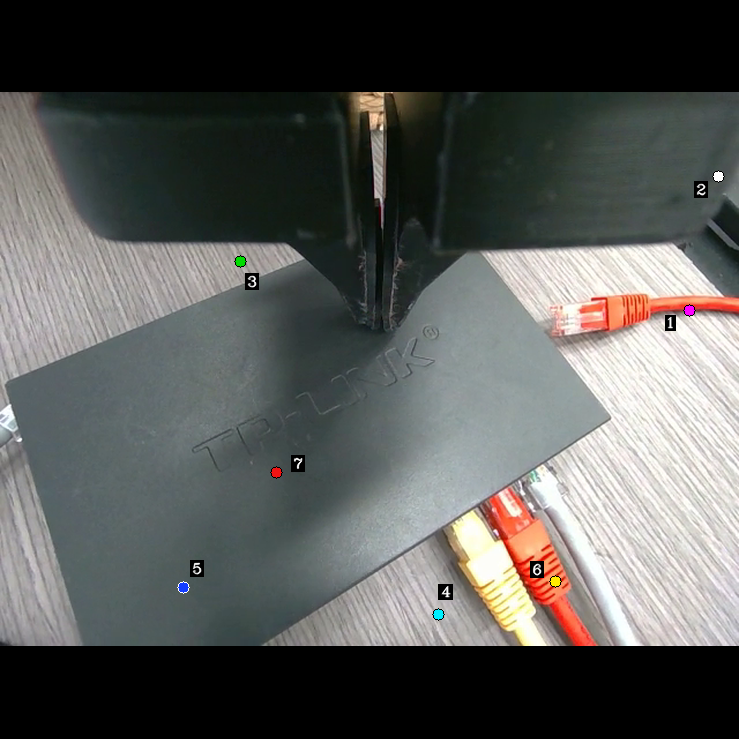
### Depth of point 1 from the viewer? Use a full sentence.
From where the picture was taken, point 1 is about 19.4cm away.

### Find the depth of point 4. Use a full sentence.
From the look of it, point 4 is 14.4cm from the camera.

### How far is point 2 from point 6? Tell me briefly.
distance from point 2 to point 6 is roughly 13.4cm

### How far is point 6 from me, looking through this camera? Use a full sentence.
From where the picture was taken, point 6 is about 13.5cm away.

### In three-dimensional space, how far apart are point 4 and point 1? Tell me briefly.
The distance separating point 4 and point 1 is roughly 16.4cm.

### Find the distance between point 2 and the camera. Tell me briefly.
The camera is separated from point 2 by 3.1cm.

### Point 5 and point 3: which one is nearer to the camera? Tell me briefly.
Depth-wise, of point 5 and point 3, the nearer is point 5.

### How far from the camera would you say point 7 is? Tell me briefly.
In camera coordinates, point 7 has a depth of 13.0cm.

